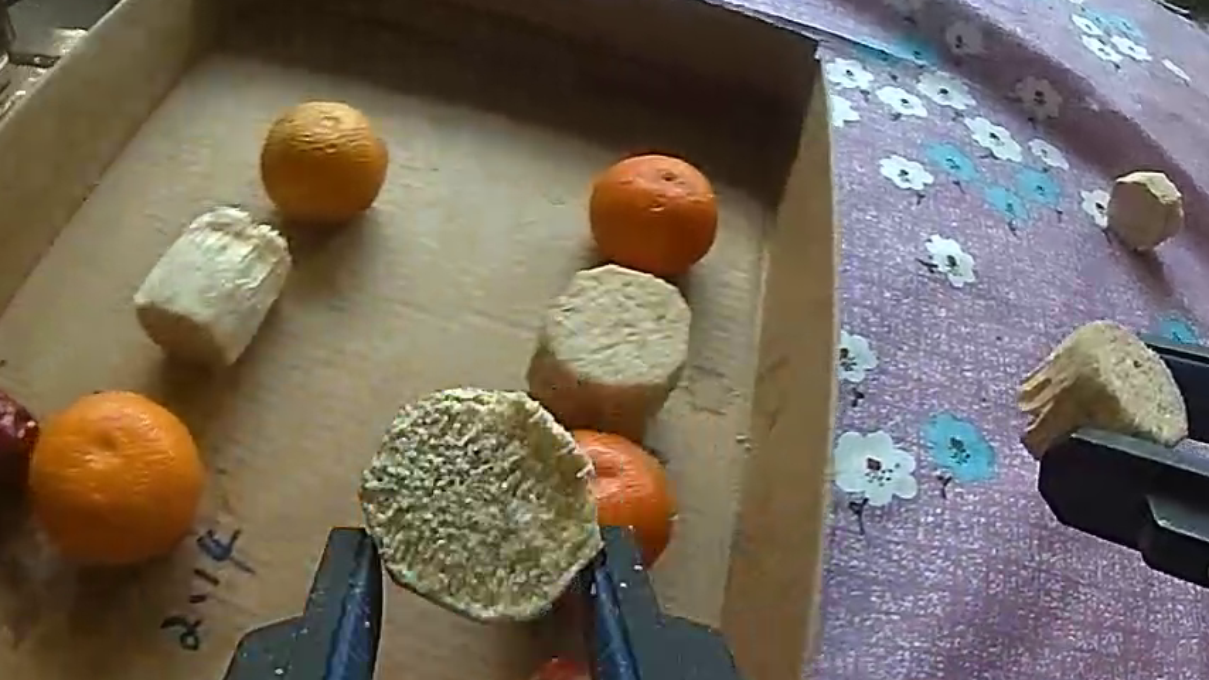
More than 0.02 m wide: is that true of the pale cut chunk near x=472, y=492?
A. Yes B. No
A. Yes
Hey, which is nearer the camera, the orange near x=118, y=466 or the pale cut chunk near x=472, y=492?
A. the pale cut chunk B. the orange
A. the pale cut chunk
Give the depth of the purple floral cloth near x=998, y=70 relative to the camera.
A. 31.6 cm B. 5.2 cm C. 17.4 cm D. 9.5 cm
A. 31.6 cm
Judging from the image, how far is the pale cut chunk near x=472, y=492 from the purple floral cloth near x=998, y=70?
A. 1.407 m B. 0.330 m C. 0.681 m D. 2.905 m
B. 0.330 m
